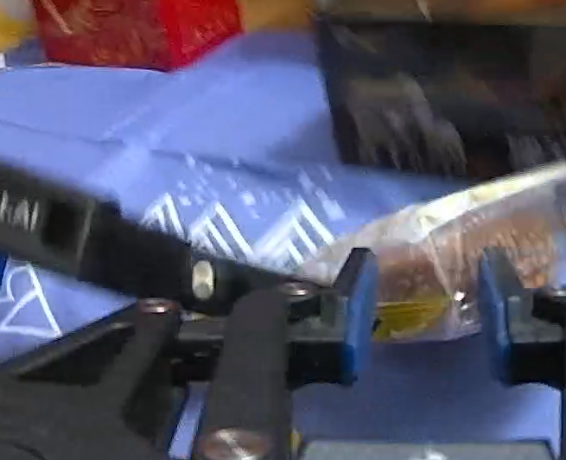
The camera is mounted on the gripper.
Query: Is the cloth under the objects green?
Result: No, the cloth is blue.
Query: Relative to the camera, is the surface at (x=49, y=48) farther off than the spot at (x=528, y=92)? (yes/no)
Result: Yes
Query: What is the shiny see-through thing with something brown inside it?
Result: It looks like a clear plastic package holding a brown item, possibly food.
Query: The spot at (x=528, y=92) from the surface at (x=137, y=40), distance, in millimetres? A rough figure will do. Digits only.
Result: 377
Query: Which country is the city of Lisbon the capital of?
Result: Portugal
Query: Where along the depth axis is the surface at (x=451, y=223), counting from the camera, in millimetres? A rough figure will do. Digits only.
Result: 137
Query: the surface at (x=294, y=173) further than 500 mm from cam
(yes/no)
Result: No
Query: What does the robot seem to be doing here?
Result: Reaching to grasp a package
